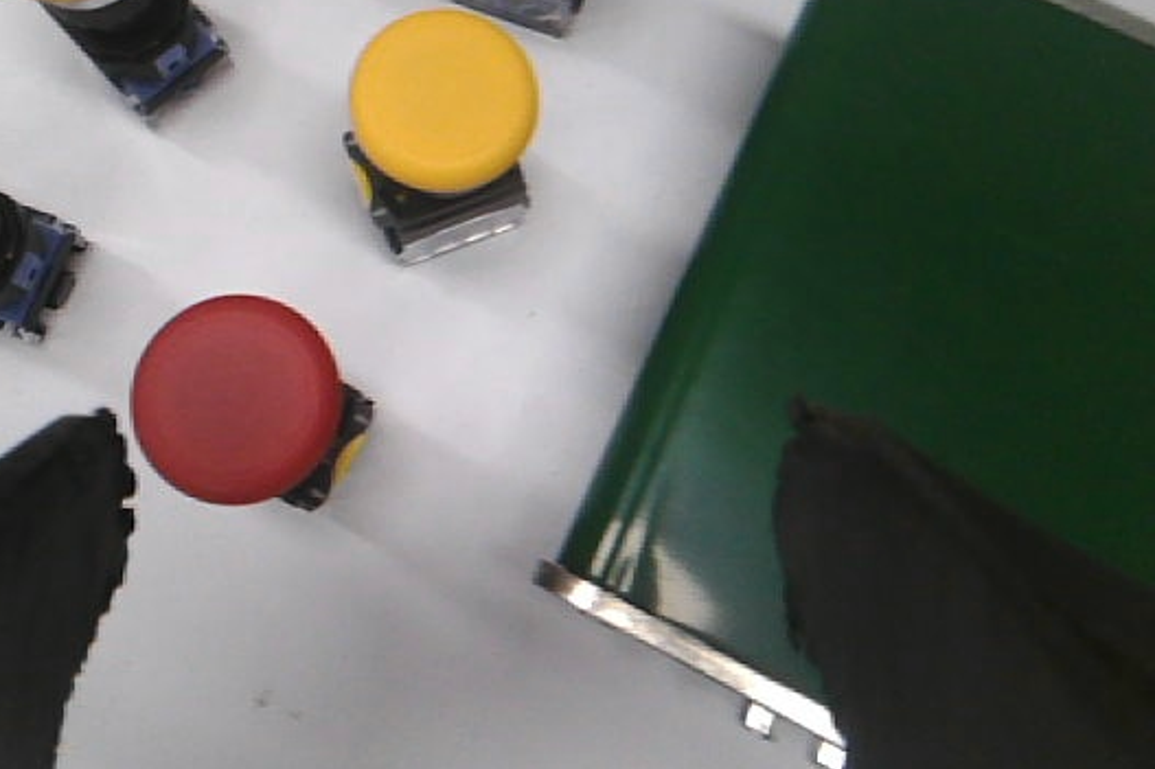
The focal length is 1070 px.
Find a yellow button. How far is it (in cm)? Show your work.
Location: (443, 90)
Endpoints: (351, 100), (538, 100)
Apparent size = 538 − 351 = 187 px
True size ≈ 3.7 cm
Depth = focal length × true size ÷ apparent size = 1070 × 3.7 ÷ 187 = 21.2 cm
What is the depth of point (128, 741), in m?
0.249
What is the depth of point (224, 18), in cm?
29.7
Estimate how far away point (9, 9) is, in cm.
29.6
